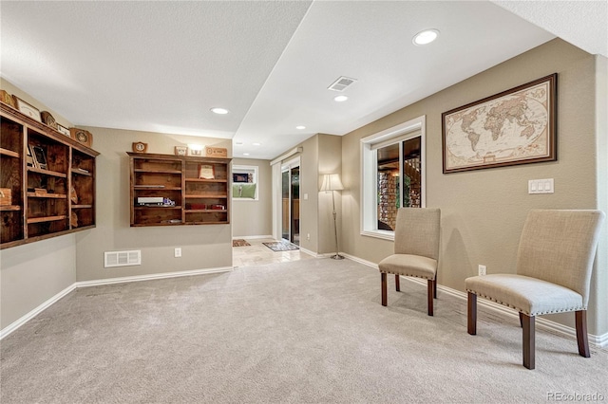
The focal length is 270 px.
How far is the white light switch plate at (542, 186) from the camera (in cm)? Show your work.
Edge pixels: (527, 187), (554, 185)
Actual span ≈ 22.1 cm
Span in the image = √((554 - 527)² + (187 - 185)²) = 27 px
Distance = focal length · actual span / span in the image = 270 · 22.1 / 27 = 221.0 cm
